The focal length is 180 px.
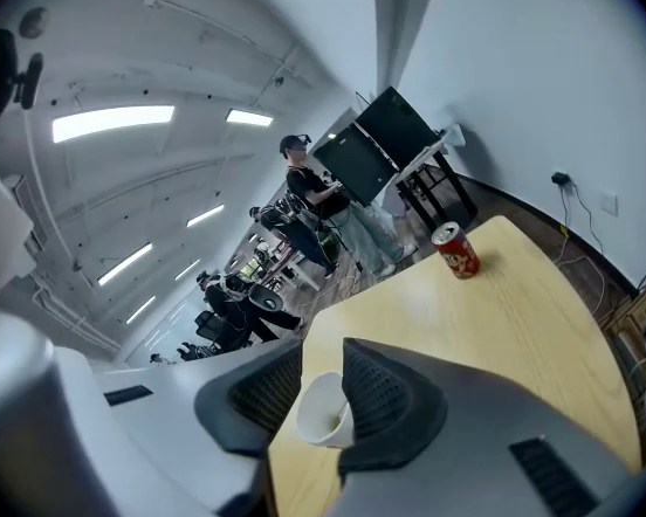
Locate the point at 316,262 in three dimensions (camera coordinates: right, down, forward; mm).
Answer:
(-103, 65, 2791)

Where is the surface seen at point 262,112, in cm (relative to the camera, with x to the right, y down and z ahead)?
(-125.9, -299.9, 289.0)

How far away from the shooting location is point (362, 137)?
1024 mm

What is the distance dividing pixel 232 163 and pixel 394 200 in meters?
4.193

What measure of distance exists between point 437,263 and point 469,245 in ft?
0.356

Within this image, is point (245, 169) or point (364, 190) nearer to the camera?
point (364, 190)

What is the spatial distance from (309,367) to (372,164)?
1.151 metres

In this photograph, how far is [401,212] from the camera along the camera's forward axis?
185.9cm

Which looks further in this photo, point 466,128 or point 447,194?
point 447,194

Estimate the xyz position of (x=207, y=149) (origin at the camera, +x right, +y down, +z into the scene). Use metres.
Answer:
(-2.282, -2.132, 2.756)

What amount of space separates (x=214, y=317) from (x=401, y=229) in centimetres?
310.6

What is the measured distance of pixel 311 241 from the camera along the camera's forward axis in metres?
2.662

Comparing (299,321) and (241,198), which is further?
(241,198)

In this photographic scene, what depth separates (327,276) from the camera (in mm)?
2979

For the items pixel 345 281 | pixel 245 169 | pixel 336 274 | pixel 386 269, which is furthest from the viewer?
pixel 245 169

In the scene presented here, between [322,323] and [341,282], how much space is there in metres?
1.905

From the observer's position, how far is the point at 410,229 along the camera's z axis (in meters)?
1.974

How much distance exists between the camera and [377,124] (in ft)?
3.175

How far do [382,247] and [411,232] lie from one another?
0.567 m

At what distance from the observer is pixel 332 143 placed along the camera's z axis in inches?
37.94

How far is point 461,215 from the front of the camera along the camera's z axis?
1372mm

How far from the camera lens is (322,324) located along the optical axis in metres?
0.540

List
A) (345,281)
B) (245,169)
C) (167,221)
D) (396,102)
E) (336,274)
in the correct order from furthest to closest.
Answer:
(245,169) > (167,221) > (336,274) > (345,281) > (396,102)
